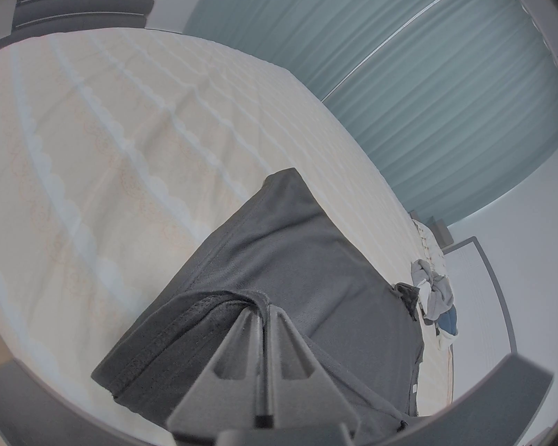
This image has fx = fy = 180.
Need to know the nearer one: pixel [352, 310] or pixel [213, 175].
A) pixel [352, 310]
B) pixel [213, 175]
B)
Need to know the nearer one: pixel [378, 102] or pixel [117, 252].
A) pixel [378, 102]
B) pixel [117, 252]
B)
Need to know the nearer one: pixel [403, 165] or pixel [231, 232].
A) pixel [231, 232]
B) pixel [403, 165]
A)
